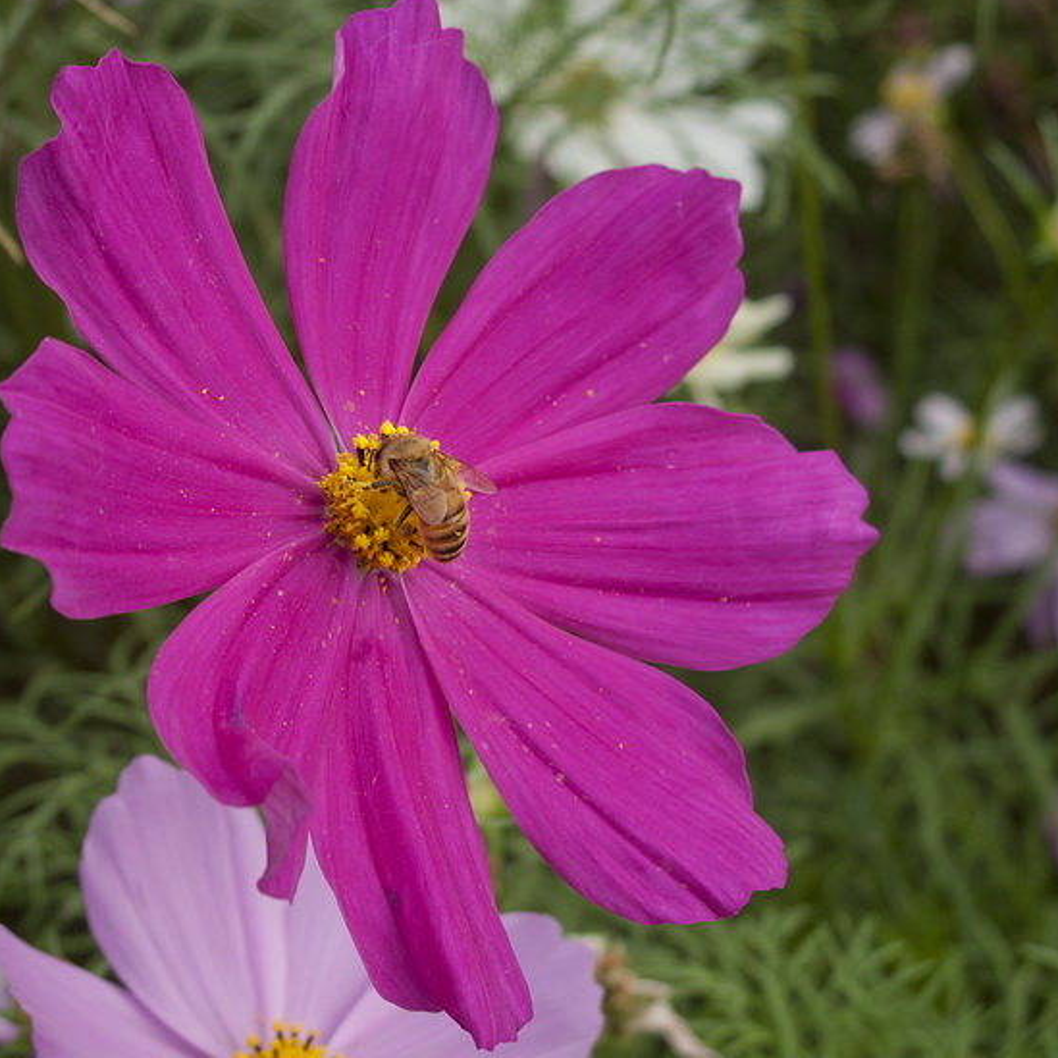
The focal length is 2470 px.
A straight line from the pink cosmos flower @ (345, 554) to the magenta petal @ (380, 203) would be 34 millimetres long.
From the lens, the magenta petal @ (380, 203) is about 231 millimetres away.
The honey bee is at a depth of 227 millimetres.
The Euclidean distance from the honey bee @ (430, 492) to the point at (222, 390) measures 21 millimetres.
distance from the point at (552, 417) to the point at (122, 79) is roughly 55 millimetres
From the lens, the pink cosmos flower @ (345, 554) is about 238 millimetres away.
The z-distance from the camera to the point at (135, 540) is 210 millimetres.
